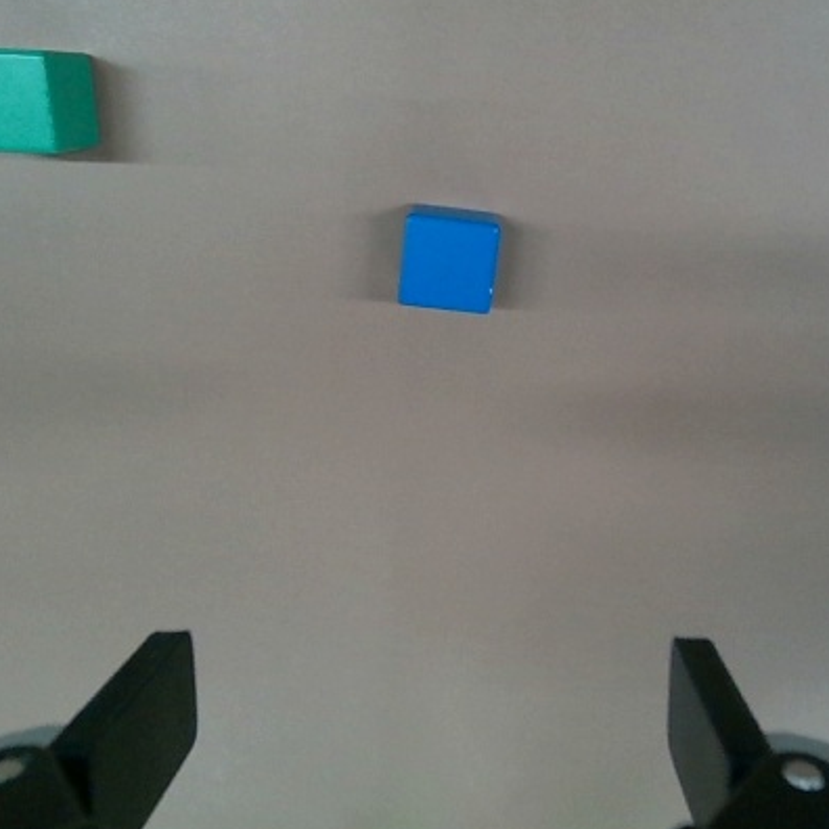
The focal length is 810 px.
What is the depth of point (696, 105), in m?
0.45
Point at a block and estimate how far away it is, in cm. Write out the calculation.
Pixel: (21, 101)
Edges: (20, 151), (25, 50)
Apparent span = √((25 - 20)² + (151 - 50)²) = 101 px
Real span ≈ 4.8 cm
Distance from the camera = focal length · real span / apparent span = 810 · 4.8 / 101 = 38.5 cm
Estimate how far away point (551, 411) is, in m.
0.51
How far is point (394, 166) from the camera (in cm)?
45.8
